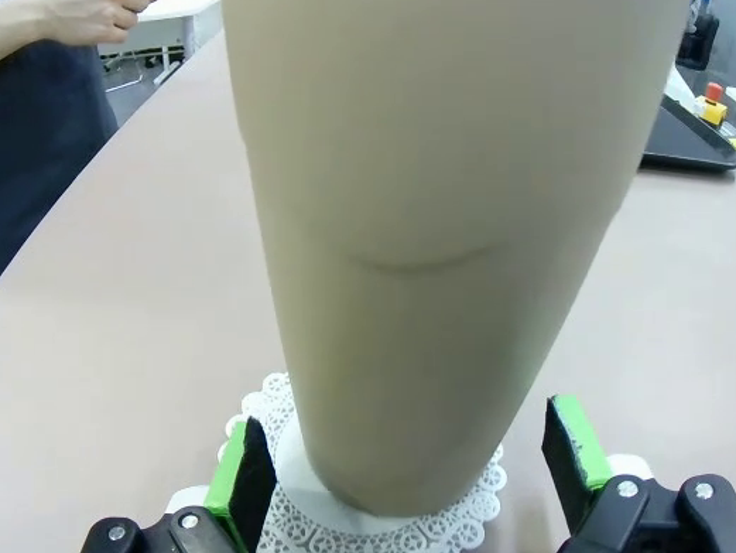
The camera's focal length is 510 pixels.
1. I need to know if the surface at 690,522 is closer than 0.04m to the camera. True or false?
false
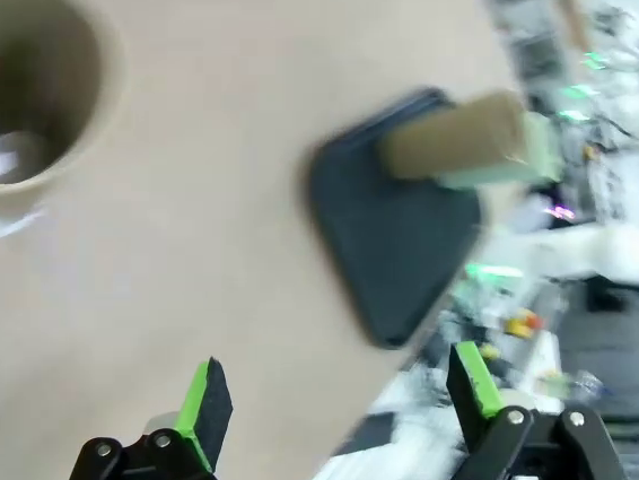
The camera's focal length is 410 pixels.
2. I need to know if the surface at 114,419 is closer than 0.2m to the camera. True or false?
false
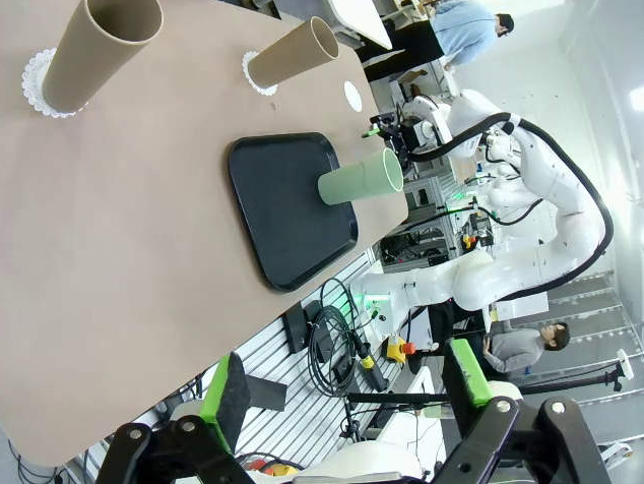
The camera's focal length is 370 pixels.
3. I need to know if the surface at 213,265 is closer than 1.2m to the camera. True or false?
true
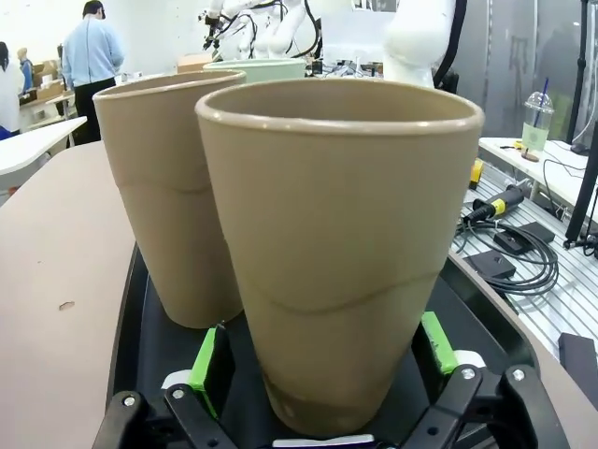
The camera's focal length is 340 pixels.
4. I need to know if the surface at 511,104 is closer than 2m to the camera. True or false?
false
